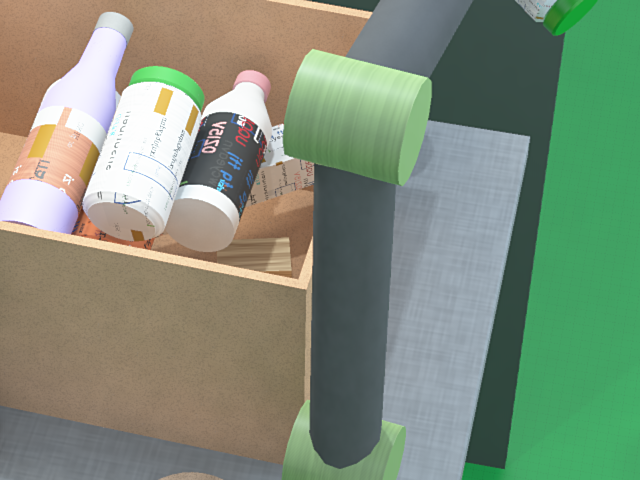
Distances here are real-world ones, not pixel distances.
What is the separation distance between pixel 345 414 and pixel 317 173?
8.98 inches

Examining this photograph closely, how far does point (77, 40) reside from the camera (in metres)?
1.842

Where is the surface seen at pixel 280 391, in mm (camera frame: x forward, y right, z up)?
(1646, -30, -116)

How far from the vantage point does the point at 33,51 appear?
6.120 ft

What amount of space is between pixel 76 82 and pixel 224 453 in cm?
31.8

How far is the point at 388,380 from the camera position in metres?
1.774

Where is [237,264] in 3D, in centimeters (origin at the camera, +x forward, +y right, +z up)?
(181.5, -7.0, -2.1)

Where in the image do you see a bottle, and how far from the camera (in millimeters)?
(222, 166), 1695 millimeters

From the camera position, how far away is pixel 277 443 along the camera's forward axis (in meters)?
1.696

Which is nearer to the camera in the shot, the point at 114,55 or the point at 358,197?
the point at 358,197

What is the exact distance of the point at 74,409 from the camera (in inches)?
68.08

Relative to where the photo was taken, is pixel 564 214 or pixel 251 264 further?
pixel 564 214

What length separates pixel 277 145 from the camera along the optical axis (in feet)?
5.877

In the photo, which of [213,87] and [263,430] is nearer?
[263,430]

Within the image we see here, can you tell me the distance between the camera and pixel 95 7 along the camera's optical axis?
1.808 m

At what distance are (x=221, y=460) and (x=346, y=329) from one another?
0.327 m

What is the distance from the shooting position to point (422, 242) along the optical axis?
1877 millimetres

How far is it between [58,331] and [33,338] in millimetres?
26
